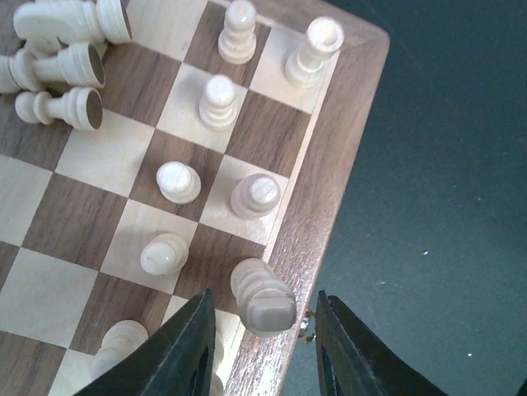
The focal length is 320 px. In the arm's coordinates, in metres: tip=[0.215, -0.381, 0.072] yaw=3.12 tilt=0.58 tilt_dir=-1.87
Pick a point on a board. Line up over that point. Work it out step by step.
Board: at (83, 205)
Where the gripper would land: (267, 311)
Offset right in the picture ≈ -0.067 m
Offset up in the picture ≈ 0.034 m
Picture right, in the arm's axes = (cos(yaw), sin(yaw)) = (cos(3.12), sin(3.12)) = (-1.000, 0.022)
Picture up, in the arm's axes = (-sin(yaw), cos(yaw)) = (-0.022, -1.000)
Move = offset right × picture right + offset up × picture up = -0.067 × (-1.000, 0.022) + 0.034 × (-0.022, -1.000) = (0.066, -0.035) m
Target = tip + move = (0.215, -0.381) + (0.066, -0.035) = (0.281, -0.416) m
Length of the move = √(0.066² + (-0.035)²) = 0.075 m
Already lined up (within 0.02 m)? 0.075 ≥ 0.02, so no
